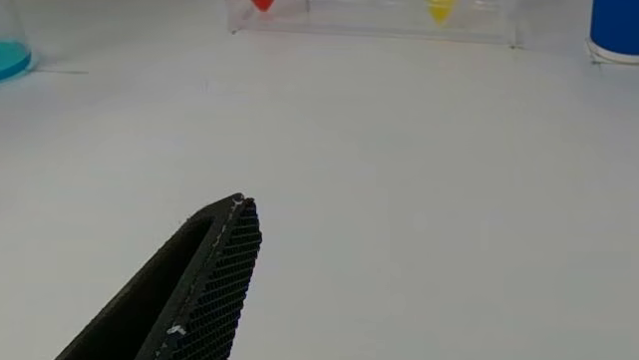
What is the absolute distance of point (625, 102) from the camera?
44.2 cm

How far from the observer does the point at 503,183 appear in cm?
36.5

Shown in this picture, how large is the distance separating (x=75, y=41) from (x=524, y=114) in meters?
0.35

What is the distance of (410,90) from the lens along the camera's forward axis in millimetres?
467

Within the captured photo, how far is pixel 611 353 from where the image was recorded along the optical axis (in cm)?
25.6

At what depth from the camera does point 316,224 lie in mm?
343

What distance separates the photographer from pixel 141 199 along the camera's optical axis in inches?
14.60

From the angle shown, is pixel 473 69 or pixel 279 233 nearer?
pixel 279 233

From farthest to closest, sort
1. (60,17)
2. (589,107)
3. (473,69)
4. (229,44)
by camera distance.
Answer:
(60,17), (229,44), (473,69), (589,107)

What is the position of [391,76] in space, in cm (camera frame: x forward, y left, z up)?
(48.6, -5.5, 7.6)

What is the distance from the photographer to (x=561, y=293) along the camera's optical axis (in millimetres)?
288

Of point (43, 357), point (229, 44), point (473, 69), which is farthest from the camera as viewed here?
point (229, 44)

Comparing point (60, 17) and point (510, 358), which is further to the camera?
point (60, 17)

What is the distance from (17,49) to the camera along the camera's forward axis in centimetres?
50.7

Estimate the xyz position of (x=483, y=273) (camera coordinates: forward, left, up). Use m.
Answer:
(0.303, -0.079, -0.045)

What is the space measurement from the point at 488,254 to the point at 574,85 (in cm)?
21.3

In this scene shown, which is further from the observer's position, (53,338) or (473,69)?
(473,69)

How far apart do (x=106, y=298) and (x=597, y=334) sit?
0.719 feet

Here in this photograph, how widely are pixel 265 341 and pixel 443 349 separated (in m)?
0.07

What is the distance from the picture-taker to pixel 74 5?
621 millimetres

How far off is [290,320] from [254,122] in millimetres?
180

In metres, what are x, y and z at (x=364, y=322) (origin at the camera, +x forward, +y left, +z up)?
(0.283, -0.020, -0.063)

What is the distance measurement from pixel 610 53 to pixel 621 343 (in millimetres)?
309
